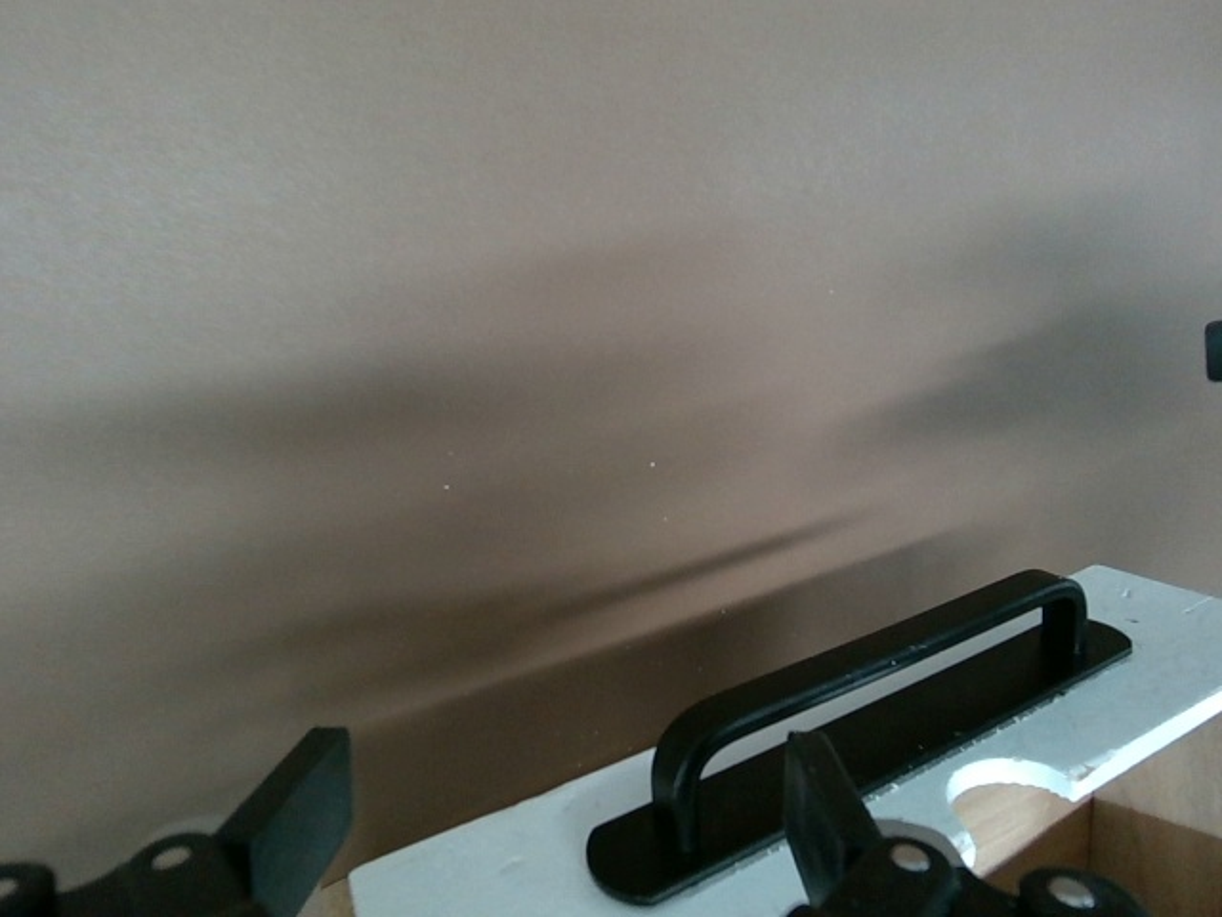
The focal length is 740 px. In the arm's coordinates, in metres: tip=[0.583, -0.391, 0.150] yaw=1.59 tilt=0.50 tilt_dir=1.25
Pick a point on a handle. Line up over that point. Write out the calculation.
Handle: pixel (739, 711)
Spot straight below the gripper: (412, 536)
Error right in the image ~ 0.053 m
Error up in the image ~ -0.012 m
Image right, in the arm's axes = (cos(yaw), sin(yaw)) = (cos(1.59), sin(1.59)) = (-0.019, 1.000)
Image up, in the arm's axes = (-sin(yaw), cos(yaw)) = (-1.000, -0.019)
Move = error right * image right + error up * image up = 0.053 * (-0.019, 1.000) + (-0.012) * (-1.000, -0.019) = (0.011, 0.053) m
New position = tip + move = (0.583, -0.391) + (0.011, 0.053) = (0.594, -0.338) m
Length of the move = sqrt(0.011**2 + 0.053**2) = 0.054 m
Lined up before moving (within 0.02 m)? 0.054 >= 0.02, so no
